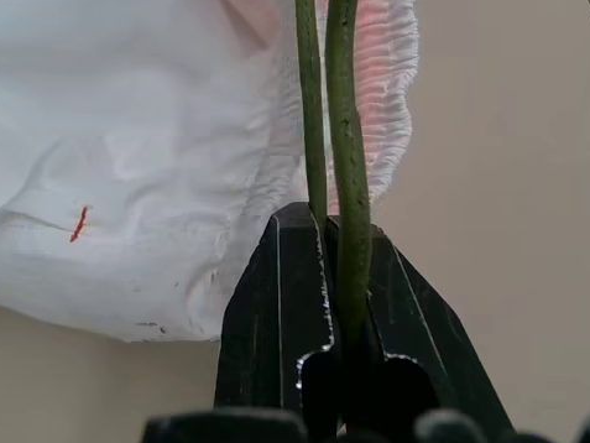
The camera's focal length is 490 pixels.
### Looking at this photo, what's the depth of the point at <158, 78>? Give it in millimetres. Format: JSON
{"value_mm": 194}

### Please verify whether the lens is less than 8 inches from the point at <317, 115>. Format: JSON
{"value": true}

